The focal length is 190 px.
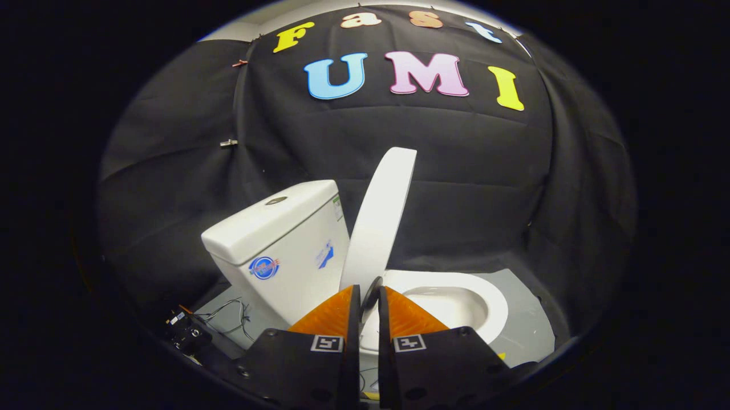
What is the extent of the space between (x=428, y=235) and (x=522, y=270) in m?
0.648

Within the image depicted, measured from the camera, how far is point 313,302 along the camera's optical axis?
1.034ft

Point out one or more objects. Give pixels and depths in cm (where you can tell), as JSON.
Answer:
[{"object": "tank", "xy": [279, 245], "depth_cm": 24.9}, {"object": "grey floor", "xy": [527, 327]}, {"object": "toilet lid", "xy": [379, 220]}, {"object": "white seat ring", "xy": [497, 302]}, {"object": "small black box", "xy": [185, 333]}]

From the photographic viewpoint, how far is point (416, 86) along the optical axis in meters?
0.580

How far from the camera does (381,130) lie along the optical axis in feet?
2.243

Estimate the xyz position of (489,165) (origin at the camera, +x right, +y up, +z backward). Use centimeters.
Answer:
(50.5, 23.0, -65.6)

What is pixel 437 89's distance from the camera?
0.567 metres

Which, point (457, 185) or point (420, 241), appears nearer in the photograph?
point (457, 185)

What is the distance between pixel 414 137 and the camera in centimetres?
67.2

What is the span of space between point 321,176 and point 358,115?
35.4 cm

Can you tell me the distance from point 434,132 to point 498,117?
12.74 inches

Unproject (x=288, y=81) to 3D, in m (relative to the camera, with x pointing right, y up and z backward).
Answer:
(-0.409, 0.752, -0.638)

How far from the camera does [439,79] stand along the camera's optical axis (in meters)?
0.547

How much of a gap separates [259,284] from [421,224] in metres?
0.749

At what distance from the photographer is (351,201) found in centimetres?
85.3

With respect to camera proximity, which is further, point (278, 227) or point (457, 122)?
point (457, 122)

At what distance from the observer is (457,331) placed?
0.066 m

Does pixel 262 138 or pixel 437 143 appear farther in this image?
pixel 262 138
